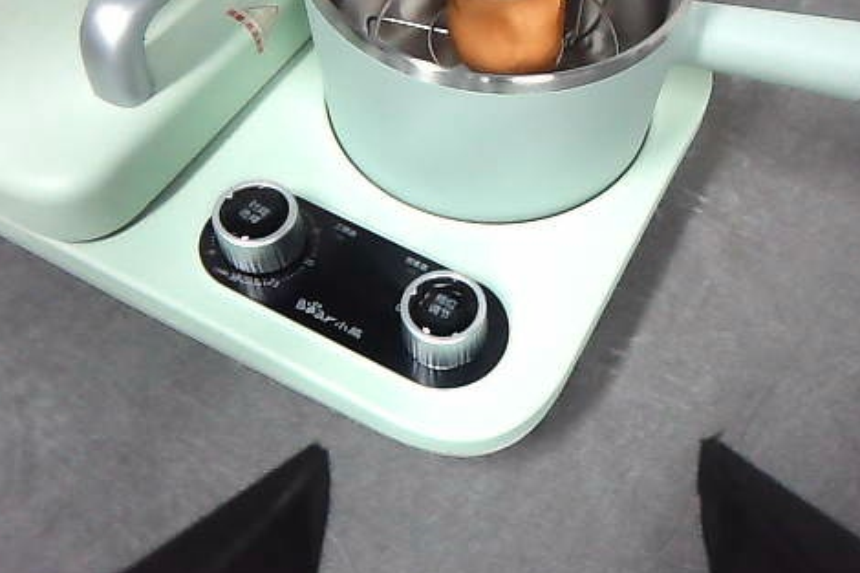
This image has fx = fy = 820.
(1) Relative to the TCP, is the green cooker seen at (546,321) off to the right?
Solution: Yes
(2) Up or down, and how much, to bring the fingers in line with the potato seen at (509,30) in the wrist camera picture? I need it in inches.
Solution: Up: 1.7 inches
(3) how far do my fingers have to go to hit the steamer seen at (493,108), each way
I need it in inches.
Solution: Left: 0.3 inches, up: 0.8 inches, forward: 7.5 inches
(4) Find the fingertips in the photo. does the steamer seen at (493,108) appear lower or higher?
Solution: Higher
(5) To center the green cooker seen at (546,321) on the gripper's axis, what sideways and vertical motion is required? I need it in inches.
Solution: Right: 0.5 inches, down: 2.6 inches
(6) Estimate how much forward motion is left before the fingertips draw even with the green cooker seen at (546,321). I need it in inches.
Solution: 7.8 inches
